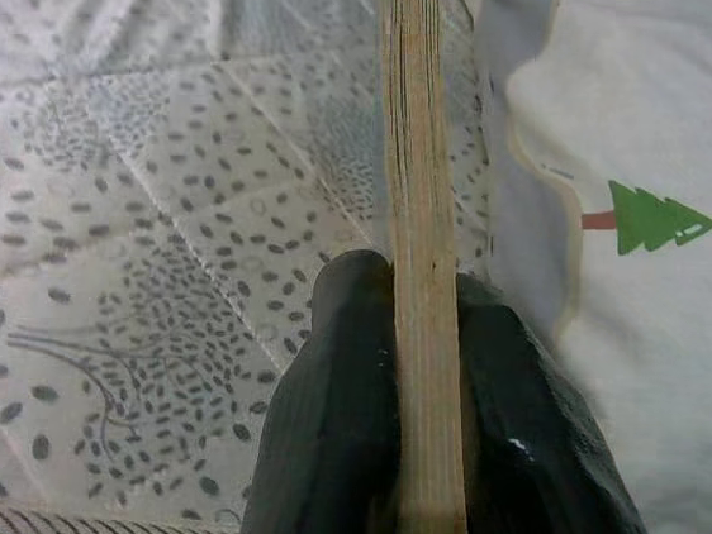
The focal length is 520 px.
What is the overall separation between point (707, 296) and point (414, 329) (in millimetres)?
215

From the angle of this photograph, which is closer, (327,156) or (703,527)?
(703,527)

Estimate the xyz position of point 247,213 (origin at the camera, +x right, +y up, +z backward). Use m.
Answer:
(-0.060, 0.030, -0.286)

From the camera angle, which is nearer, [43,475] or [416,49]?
[416,49]

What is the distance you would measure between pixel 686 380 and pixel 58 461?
9.72 inches

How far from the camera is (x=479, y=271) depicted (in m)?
0.343

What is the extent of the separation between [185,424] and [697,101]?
1.010 ft

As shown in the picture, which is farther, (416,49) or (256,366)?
(256,366)

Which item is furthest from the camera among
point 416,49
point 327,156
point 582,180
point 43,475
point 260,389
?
point 327,156

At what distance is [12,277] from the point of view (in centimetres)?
22.0

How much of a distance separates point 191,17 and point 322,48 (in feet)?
0.327

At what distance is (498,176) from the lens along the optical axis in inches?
14.03

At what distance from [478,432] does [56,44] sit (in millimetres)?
334

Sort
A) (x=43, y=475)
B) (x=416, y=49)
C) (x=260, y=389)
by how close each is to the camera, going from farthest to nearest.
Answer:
(x=260, y=389)
(x=43, y=475)
(x=416, y=49)

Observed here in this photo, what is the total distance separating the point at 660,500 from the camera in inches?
8.10

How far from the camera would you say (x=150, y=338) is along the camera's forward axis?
0.748 feet

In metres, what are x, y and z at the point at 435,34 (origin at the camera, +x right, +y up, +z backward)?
(0.015, 0.044, -0.095)

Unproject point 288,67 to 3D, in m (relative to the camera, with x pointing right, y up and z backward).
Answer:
(-0.049, 0.146, -0.373)

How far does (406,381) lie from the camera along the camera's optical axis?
0.064 meters

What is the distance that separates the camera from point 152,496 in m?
0.199

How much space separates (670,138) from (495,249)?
0.117 meters

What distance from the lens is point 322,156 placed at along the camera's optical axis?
1.109ft

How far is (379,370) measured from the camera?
6.1 cm
